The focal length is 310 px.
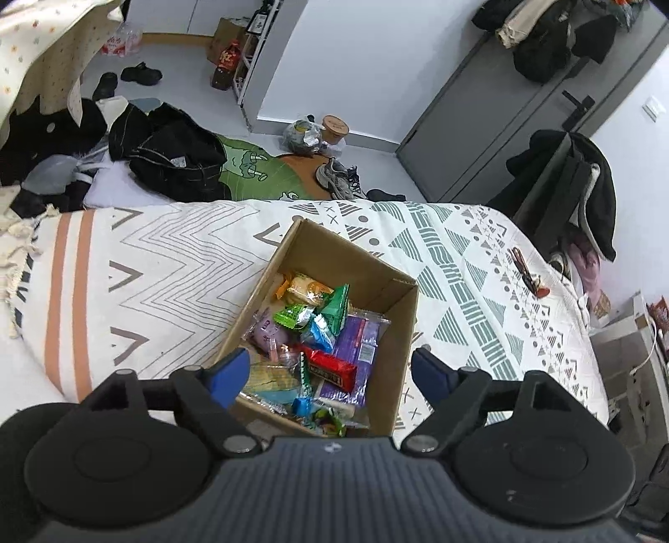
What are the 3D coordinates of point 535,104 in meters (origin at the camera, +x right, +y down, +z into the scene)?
(0.923, -0.780, 1.009)

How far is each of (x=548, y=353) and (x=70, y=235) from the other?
87.0cm

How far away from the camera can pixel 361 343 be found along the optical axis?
12.17 inches

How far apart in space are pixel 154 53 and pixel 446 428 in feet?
7.414

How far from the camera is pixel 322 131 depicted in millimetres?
1303

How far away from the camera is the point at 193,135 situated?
841 millimetres

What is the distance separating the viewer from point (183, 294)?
1.018ft

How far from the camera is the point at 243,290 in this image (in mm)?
348

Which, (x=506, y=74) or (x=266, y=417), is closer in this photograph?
(x=266, y=417)

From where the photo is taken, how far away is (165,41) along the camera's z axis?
4.786 feet

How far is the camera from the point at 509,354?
0.485m

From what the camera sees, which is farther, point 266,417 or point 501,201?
point 501,201

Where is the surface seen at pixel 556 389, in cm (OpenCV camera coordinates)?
(7.0, 3.5, 7.3)

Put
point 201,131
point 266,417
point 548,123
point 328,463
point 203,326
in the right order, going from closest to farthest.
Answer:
point 328,463 → point 266,417 → point 203,326 → point 201,131 → point 548,123

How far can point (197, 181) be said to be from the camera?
78.8cm

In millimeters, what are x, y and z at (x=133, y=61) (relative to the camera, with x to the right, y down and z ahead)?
(-1178, -1288, 1225)

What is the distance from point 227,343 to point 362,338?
14.6cm

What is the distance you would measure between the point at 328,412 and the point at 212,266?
0.214 metres

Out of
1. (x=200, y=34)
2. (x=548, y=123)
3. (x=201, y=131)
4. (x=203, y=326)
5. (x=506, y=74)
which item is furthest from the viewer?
(x=200, y=34)

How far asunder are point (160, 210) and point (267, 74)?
1.100m

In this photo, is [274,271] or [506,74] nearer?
[274,271]

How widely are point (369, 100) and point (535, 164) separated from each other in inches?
34.81

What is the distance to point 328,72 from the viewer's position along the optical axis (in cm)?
114.5
